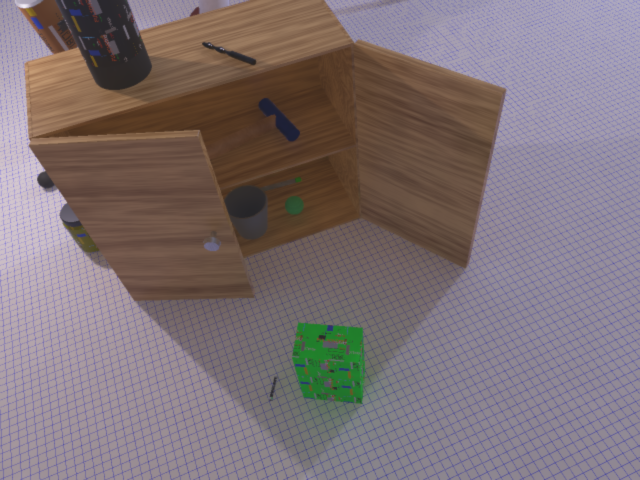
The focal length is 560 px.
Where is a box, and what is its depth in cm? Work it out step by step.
Position in the image: (330, 362)
Edge pixels: (293, 360), (364, 365)
Size in pixels = sqrt((364 - 293)^2 + (365 - 360)^2) = 71 px
True size: about 10.8 cm
Depth = focal length * true size / size in pixels = 560 * 10.8 / 71 = 85.2 cm
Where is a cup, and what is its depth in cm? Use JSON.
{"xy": [245, 207], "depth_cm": 118.1}
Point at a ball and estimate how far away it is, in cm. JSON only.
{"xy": [294, 205], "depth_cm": 116.8}
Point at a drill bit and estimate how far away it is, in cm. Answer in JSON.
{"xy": [231, 53], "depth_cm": 84.5}
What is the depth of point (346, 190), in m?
1.22
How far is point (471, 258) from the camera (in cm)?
109.9
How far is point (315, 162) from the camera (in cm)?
128.4
